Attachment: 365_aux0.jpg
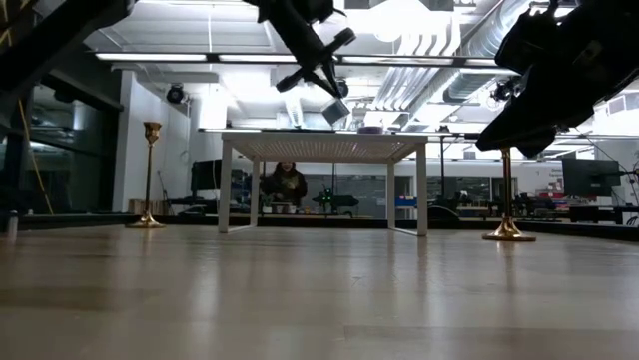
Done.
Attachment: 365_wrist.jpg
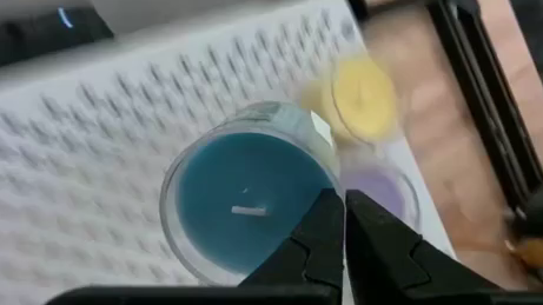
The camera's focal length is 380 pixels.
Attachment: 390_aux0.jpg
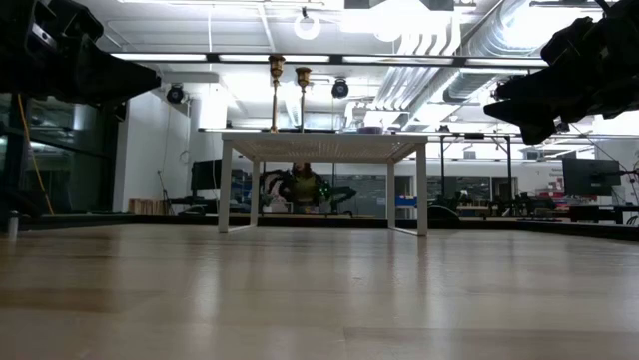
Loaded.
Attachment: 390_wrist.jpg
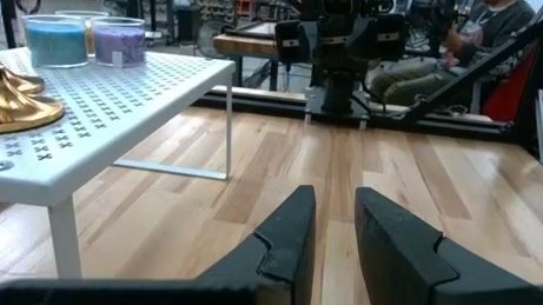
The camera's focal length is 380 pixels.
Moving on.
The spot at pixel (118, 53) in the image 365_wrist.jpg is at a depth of 0.182 m.
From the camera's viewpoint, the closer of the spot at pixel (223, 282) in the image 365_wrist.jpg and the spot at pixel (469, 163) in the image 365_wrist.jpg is the spot at pixel (223, 282) in the image 365_wrist.jpg.
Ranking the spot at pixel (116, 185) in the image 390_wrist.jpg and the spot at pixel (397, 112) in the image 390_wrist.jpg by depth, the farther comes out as the spot at pixel (397, 112) in the image 390_wrist.jpg.
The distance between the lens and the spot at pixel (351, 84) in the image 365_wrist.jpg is 0.187 m.
